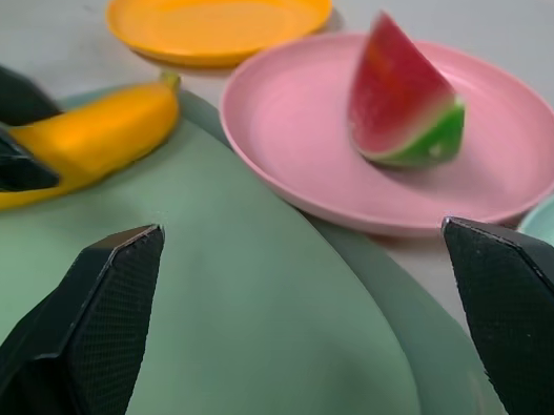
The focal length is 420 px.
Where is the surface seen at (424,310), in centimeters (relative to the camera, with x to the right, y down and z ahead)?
(6.4, 4.5, 18.2)

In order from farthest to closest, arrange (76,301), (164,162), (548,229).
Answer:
(164,162) > (548,229) > (76,301)

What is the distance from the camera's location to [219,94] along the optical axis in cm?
30.5

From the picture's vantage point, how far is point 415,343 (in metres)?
0.171

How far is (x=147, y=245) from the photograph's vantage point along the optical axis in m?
0.090

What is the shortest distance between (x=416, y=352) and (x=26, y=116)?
0.743 ft

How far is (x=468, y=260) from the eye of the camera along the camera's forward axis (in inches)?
3.63

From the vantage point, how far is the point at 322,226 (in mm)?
214

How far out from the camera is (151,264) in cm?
9.3

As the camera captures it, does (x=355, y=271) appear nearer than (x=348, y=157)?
Yes

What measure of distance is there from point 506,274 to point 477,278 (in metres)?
0.011

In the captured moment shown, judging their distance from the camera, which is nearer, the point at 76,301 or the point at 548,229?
the point at 76,301

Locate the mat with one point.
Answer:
(249, 379)

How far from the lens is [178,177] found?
0.240 meters

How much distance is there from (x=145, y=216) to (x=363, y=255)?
0.115 meters

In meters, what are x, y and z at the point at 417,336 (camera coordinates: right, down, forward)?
(0.059, 0.054, 0.173)

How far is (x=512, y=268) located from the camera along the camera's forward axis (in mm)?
76

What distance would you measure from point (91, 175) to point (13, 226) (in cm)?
4.9
